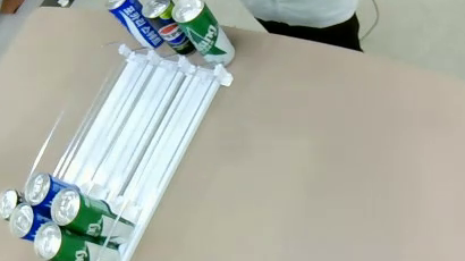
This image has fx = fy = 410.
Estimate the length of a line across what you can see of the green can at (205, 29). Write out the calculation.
Actual size ≈ 5.1 cm
Opposite edges: (190, 41), (217, 22)
Size in pixels = sqrt((217 - 190)^2 + (41 - 22)^2) = 33 px
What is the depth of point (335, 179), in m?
0.532
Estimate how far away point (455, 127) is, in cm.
47.9
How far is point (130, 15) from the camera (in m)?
0.678
